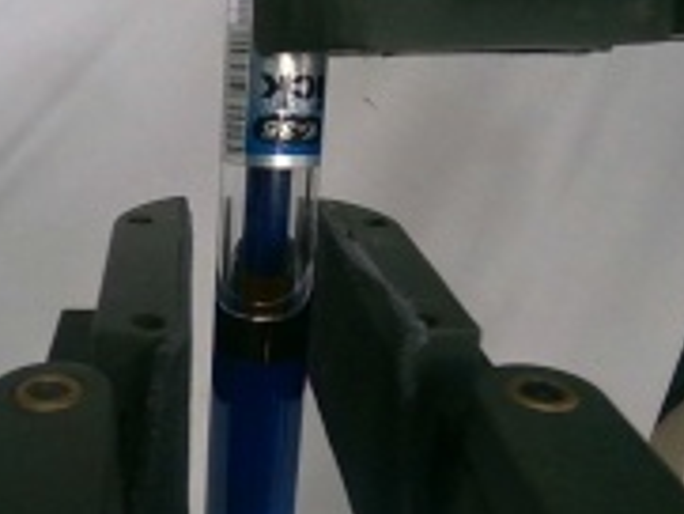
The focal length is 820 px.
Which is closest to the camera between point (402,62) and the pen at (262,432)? The pen at (262,432).
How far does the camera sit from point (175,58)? 8.8 inches.
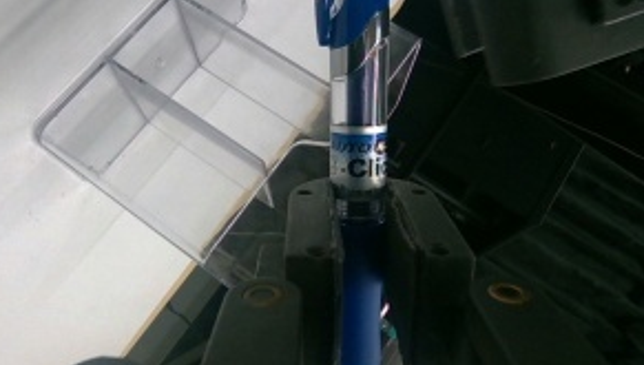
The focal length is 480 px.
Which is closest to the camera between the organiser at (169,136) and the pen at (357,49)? The pen.
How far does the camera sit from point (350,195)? 3.4 inches.
